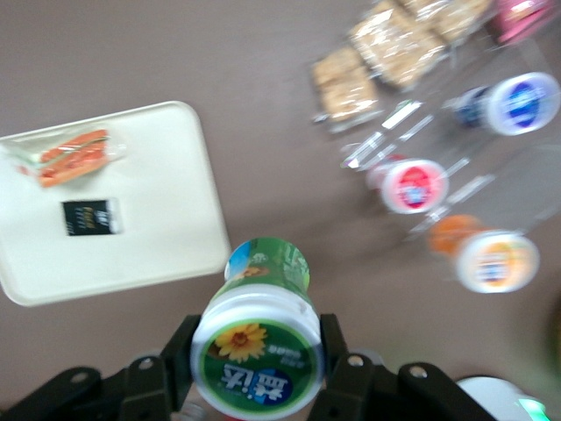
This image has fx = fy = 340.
Input: So how far is the green gum @ column 258, row 346 from the surface at column 160, row 66?
Output: 467 millimeters.
Input: So how far is the surface at column 118, row 210 from the surface at column 359, row 47?
Output: 425 millimeters.
Input: So how far is the surface at column 465, row 15 from the surface at column 131, row 205?
Output: 522 millimeters.
Input: So how far is the surface at column 372, row 404 from the surface at column 357, row 98?
Output: 397 millimeters.
Input: Is the green gum @ column 258, row 346 nearer to the camera than the surface at column 372, row 404, or the other way round?
Output: The surface at column 372, row 404.
Input: Depth to the surface at column 131, row 205, please.
Output: 522 millimeters.
Input: camera to the surface at column 359, row 47 distance pls
Output: 447 millimeters.
Input: How far off is the surface at column 160, row 66 from whoever took this picture?
Output: 479 millimeters.
